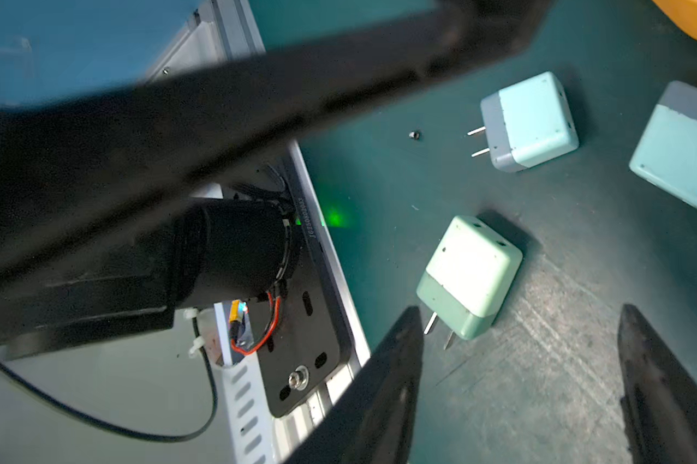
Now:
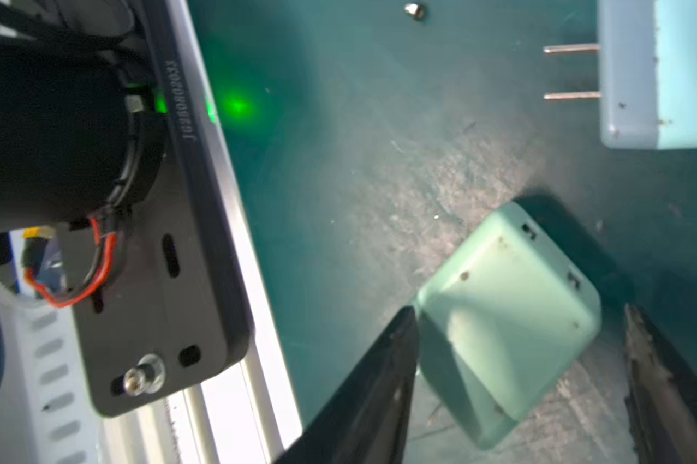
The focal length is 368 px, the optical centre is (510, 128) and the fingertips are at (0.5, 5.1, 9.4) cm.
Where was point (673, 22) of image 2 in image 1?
[509, 105]
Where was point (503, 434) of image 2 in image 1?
[481, 330]
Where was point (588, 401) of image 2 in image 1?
[532, 320]
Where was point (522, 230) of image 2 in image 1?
[471, 224]
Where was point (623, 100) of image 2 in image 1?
[495, 144]
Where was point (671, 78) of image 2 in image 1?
[512, 129]
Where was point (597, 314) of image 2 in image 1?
[518, 258]
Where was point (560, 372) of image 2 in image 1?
[507, 295]
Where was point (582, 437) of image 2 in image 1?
[533, 344]
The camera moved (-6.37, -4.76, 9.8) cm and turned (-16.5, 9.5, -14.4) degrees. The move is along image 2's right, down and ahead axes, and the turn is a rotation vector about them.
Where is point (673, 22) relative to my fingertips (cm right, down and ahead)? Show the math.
In image 1: (509, 105)
Lens distortion: small
With the camera's turn undone = (509, 105) rotated by (16.5, -9.5, 14.4) degrees = (466, -14)
Disparity in x = 466 - 673 = -207 px
Pixels from centre = 466 - 510 = -44 px
Depth = (focal length * move right - pixels from centre * move ahead) / disparity = (368 * (-6.37) - (-44) * 9.8) / (-207) = (-2344.16 - (-431.2)) / (-207) = -1912.96 / (-207) = 9.2 cm
Right of the camera ≈ 4.1 cm
Down from the camera ≈ -2.5 cm
Offset = (right, down, depth) - fingertips = (4.1, -2.5, 9.2) - (0.5, 5.1, 9.4) = (3.6, -7.6, -0.2) cm
Between the fingers? no
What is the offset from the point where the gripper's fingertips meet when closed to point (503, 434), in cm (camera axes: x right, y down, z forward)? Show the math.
In image 1: (481, 330)
Lens distortion: small
With the camera's turn undone = (481, 330) rotated by (16.5, -9.5, 14.4) degrees = (391, 194)
Disparity in y = 194 - 434 = -240 px
Pixels from centre = 194 - 128 = 66 px
Depth = (focal length * move down - pixels from centre * move ahead) / disparity = (368 * (-4.76) - 66 * 9.8) / (-240) = (-1751.68 - 646.8) / (-240) = -2398.48 / (-240) = 10.0 cm
Right of the camera ≈ -0.2 cm
Down from the camera ≈ 7.8 cm
Offset = (right, down, depth) - fingertips = (-0.2, 7.8, 10.0) - (0.5, 5.1, 9.4) = (-0.7, 2.7, 0.6) cm
Between the fingers? no
